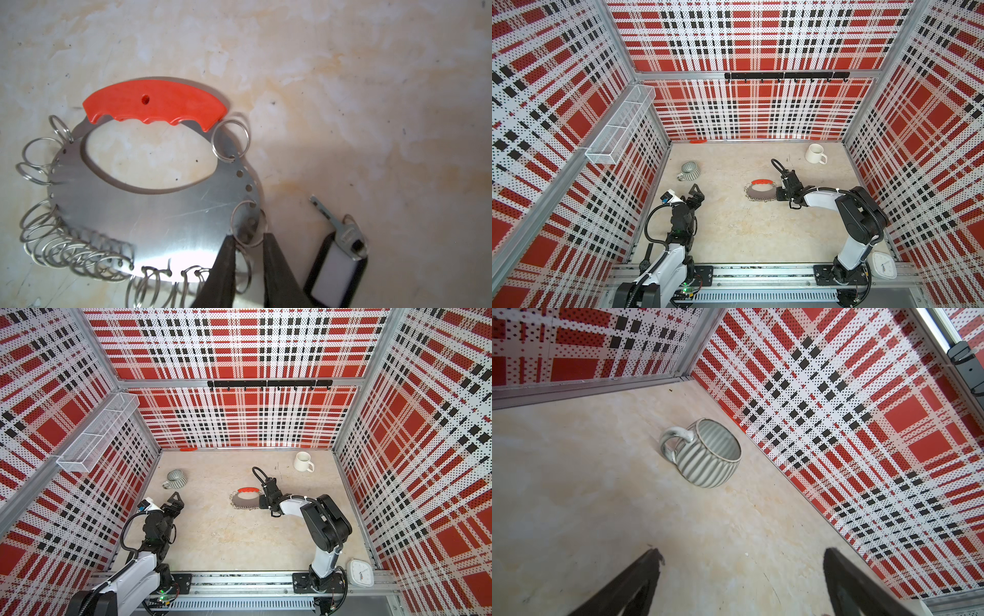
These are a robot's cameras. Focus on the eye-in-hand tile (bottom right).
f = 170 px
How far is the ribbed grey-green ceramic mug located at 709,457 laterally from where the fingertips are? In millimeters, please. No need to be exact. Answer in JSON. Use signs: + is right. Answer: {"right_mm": -40}
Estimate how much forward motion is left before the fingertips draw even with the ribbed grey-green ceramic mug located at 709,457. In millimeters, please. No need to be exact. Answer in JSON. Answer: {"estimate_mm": 152}
